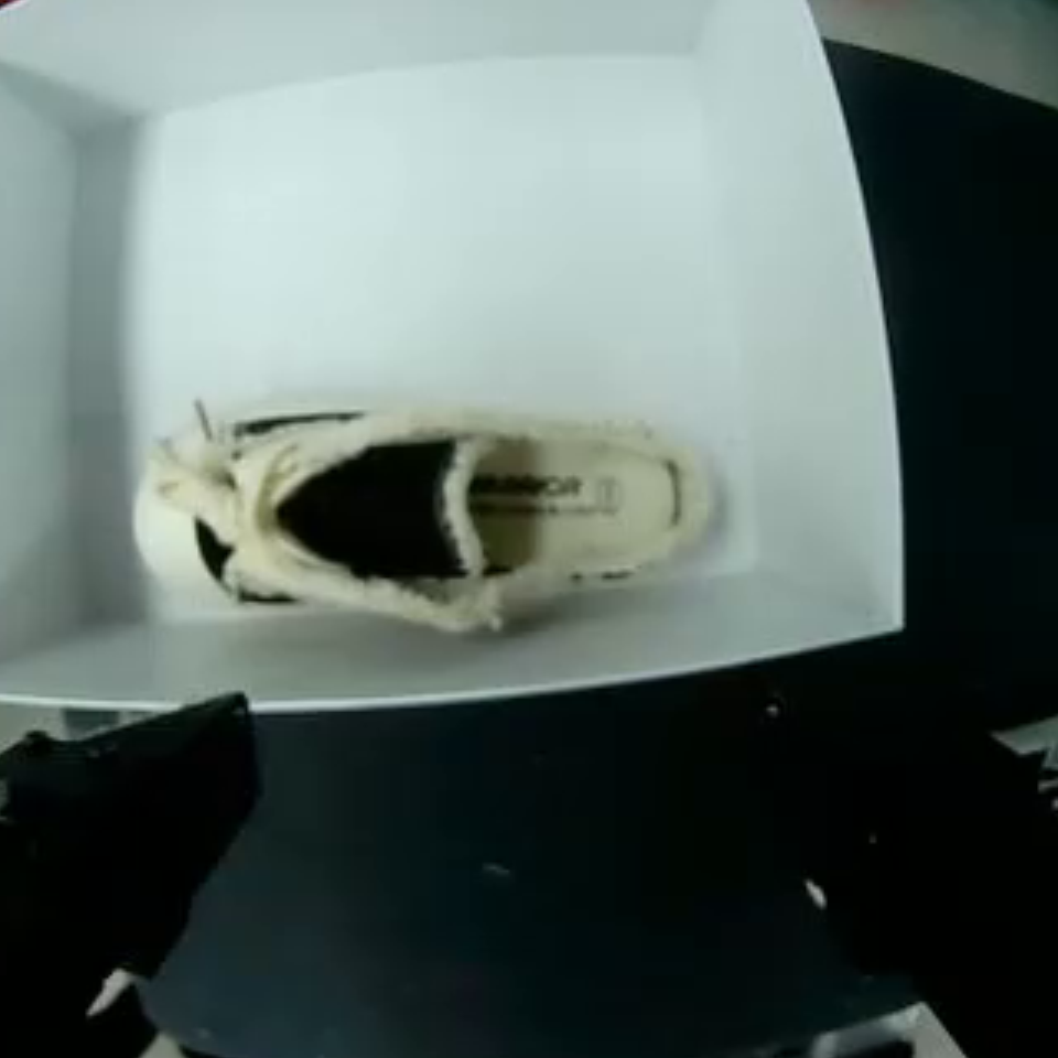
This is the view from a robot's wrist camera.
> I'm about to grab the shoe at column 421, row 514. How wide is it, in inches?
Just about 3.0 inches.
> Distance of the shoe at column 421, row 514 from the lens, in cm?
Estimated at 27.7 centimeters.
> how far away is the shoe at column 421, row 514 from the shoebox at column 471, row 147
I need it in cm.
About 19.7 centimeters.
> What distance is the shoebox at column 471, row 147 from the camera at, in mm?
Approximately 339 millimeters.
